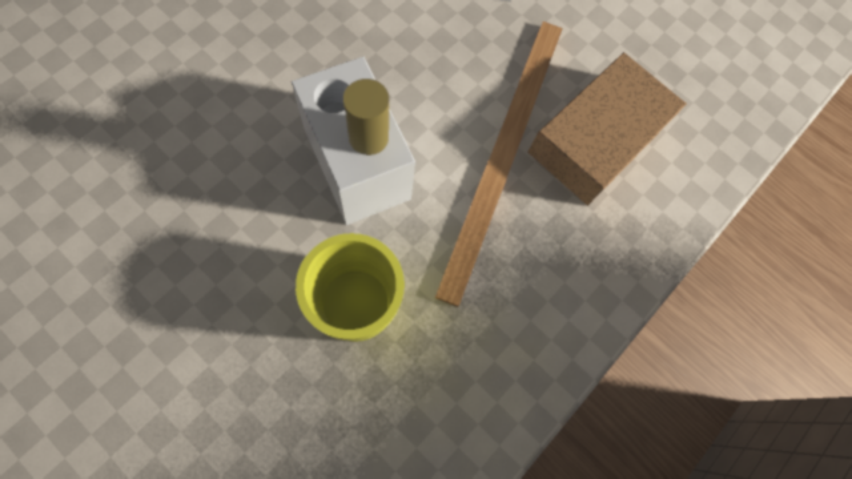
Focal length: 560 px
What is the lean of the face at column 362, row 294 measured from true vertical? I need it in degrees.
90
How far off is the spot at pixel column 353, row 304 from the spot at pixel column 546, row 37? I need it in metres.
0.196
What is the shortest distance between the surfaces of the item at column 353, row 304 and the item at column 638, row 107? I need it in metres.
0.106
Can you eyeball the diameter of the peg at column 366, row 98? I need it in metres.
0.019
